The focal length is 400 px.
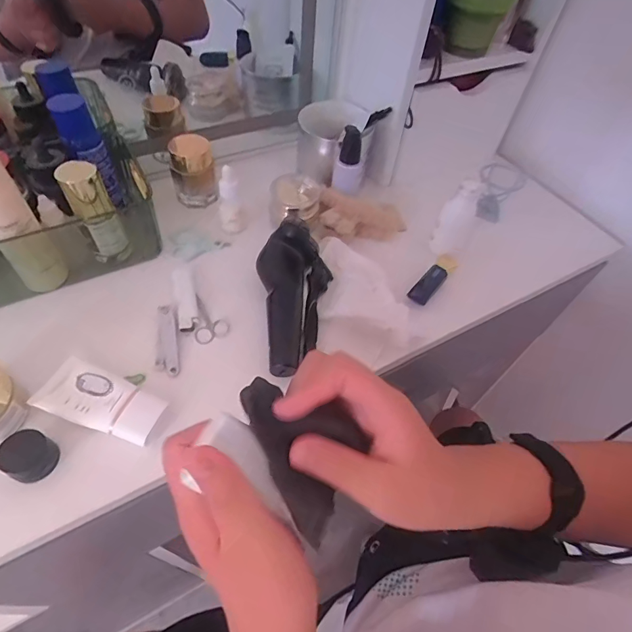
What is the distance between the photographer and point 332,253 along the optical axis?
469 mm

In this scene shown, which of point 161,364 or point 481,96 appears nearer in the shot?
point 161,364

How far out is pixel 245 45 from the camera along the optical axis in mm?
626

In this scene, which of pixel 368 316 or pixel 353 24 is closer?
pixel 368 316

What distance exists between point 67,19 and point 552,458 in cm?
95.6

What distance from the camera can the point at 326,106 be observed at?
0.532 meters

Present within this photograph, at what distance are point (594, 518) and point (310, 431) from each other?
24.6 cm

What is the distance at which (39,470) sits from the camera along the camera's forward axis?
1.006 feet

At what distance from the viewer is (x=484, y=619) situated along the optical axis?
0.785 feet

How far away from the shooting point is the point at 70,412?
0.333 meters

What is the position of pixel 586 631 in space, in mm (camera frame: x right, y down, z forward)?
(127, 148, 188)

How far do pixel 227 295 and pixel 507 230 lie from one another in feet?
1.262

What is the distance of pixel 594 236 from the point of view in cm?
54.0

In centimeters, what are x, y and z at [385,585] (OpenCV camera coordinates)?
(6.1, 23.5, 35.0)

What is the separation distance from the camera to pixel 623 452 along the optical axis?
0.305 meters

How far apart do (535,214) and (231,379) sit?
45.5cm

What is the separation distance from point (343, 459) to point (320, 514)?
0.102 feet

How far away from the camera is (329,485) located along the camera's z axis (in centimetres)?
22.6

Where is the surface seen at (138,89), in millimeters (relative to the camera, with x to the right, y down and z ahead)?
(-294, -377, 666)

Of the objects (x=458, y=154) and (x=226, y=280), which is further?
(x=458, y=154)

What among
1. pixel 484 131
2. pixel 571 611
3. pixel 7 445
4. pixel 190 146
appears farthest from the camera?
pixel 484 131

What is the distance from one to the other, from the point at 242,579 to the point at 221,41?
2.942 ft

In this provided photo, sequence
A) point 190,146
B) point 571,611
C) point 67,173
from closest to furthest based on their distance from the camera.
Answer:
point 571,611, point 67,173, point 190,146
